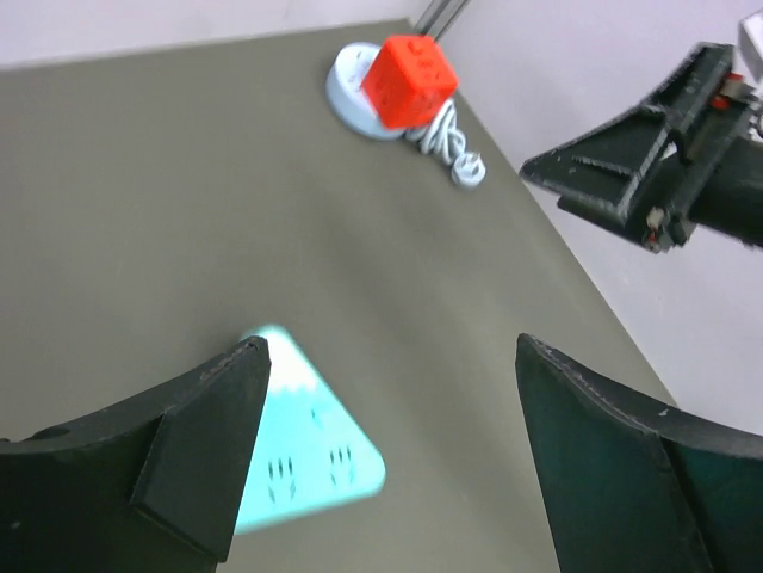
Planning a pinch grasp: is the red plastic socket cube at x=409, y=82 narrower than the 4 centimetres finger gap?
no

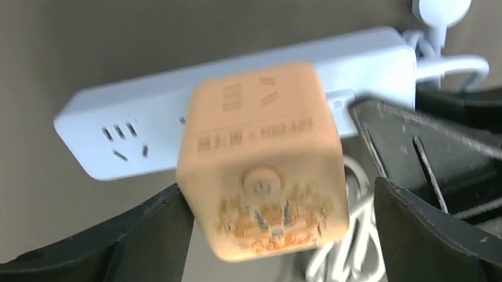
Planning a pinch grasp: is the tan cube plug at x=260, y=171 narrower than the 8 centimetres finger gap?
yes

